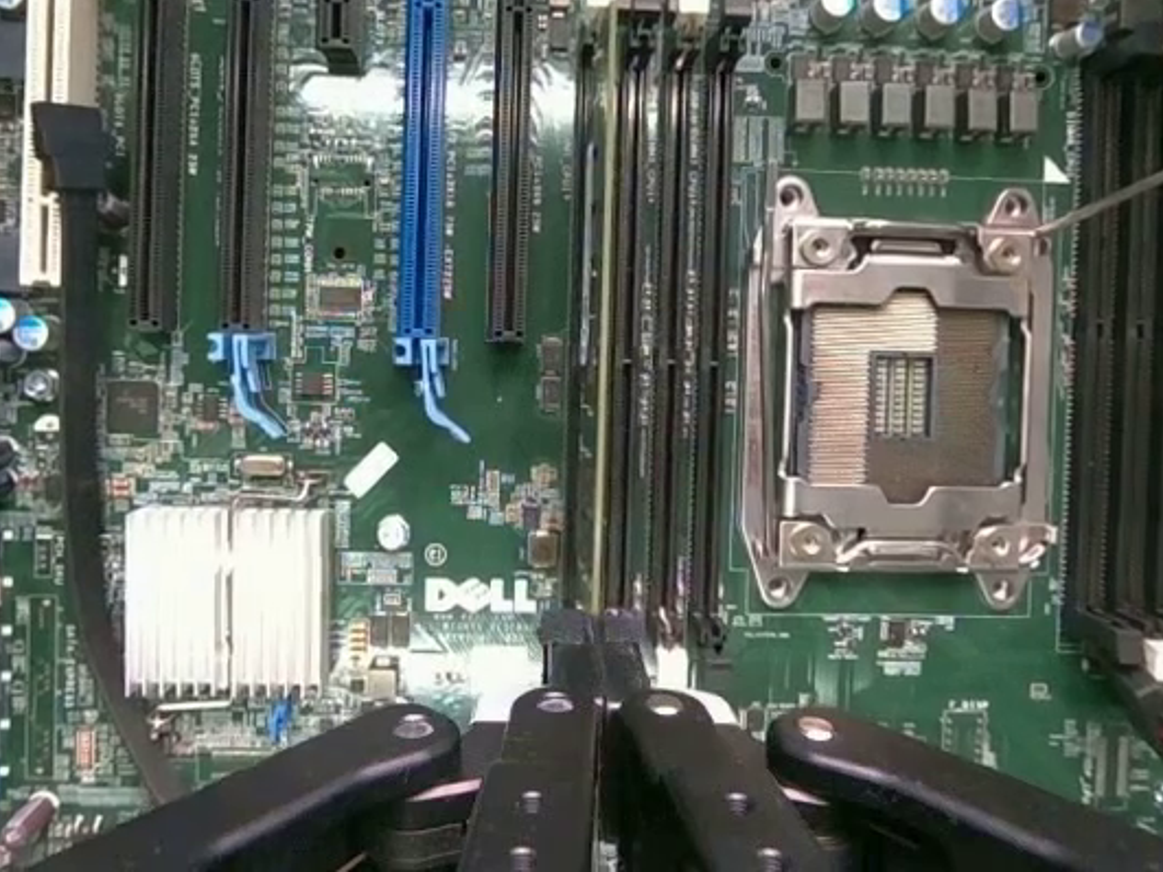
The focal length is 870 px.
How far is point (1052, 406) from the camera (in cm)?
21.2
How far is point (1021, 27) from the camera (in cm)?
21.0
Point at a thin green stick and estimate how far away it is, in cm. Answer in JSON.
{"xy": [601, 305], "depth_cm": 20.3}
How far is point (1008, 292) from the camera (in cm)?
20.5
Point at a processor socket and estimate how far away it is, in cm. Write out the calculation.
Pixel: (899, 391)
Edge pixels: (897, 569), (901, 223)
Apparent size = √((901 − 897)² + (569 − 223)²) = 346 px
Physical size ≈ 8.3 cm
Distance from the camera = focal length × physical size / apparent size = 870 × 8.3 / 346 = 20.9 cm
